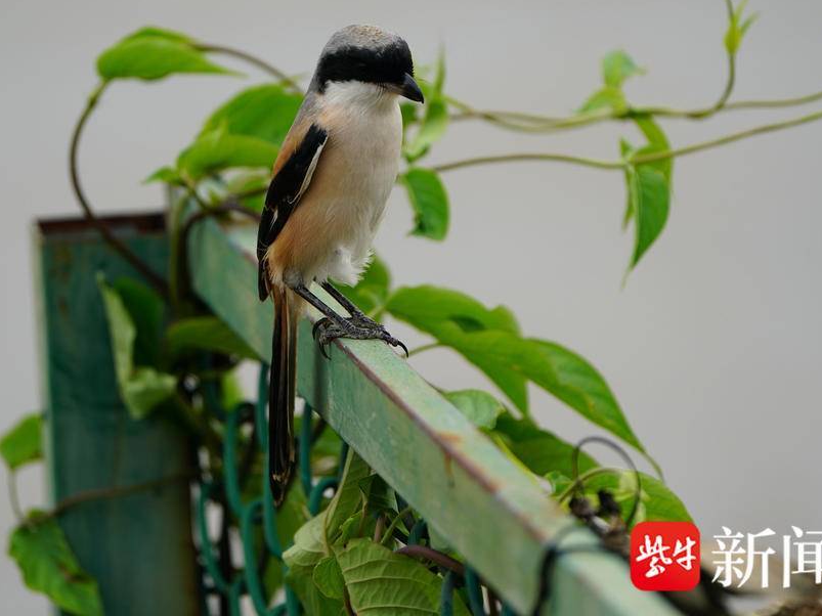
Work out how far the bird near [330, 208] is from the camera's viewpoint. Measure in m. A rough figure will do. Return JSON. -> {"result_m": 0.91}
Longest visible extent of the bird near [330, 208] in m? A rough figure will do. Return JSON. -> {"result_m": 0.23}
